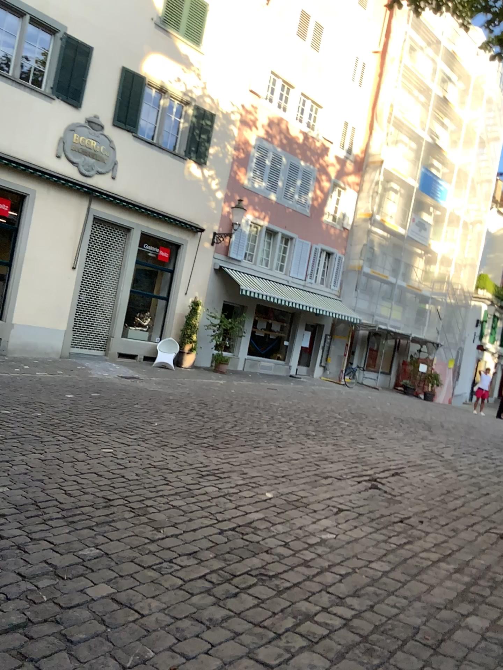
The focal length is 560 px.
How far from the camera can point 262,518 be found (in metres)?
4.07

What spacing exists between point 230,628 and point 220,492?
2.14 metres

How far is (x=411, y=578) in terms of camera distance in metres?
3.20

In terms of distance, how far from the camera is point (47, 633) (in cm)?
229

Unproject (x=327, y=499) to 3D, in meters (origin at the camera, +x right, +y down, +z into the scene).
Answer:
(0.65, 1.46, 4.70)

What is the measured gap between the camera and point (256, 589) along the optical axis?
288 centimetres

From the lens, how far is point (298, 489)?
494cm

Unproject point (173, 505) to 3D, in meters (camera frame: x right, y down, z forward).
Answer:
(-0.58, 1.32, 4.12)

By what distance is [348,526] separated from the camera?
4.05m

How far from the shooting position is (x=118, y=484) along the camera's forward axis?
4.49 metres

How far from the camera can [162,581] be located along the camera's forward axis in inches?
113

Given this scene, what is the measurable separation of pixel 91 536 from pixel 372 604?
65.2 inches

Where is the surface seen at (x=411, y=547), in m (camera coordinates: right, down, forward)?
(1.07, 1.46, 3.71)

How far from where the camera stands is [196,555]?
3.26 meters
